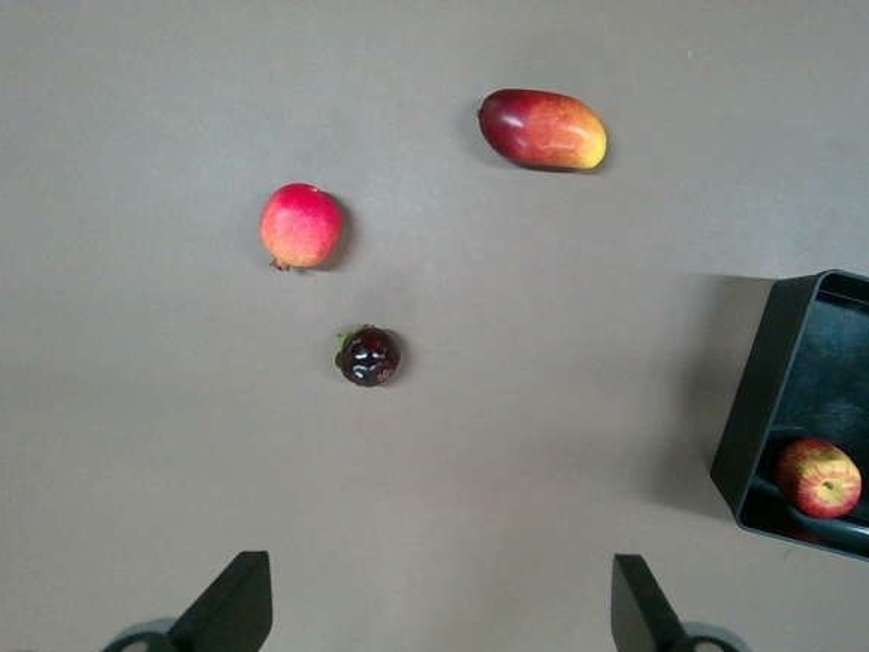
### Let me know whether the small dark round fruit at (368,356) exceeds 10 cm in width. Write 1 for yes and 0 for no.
0

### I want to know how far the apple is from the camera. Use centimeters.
54.9 cm

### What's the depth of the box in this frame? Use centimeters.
53.9 cm

